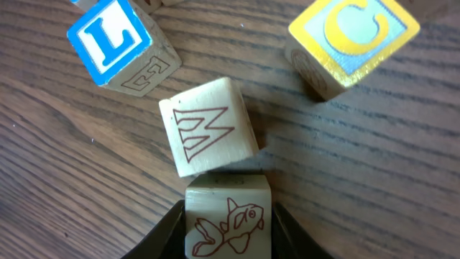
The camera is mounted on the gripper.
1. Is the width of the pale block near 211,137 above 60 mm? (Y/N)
N
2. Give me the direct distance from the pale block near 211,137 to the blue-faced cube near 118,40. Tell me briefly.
Going straight from the pale block near 211,137 to the blue-faced cube near 118,40 covers 54 mm.
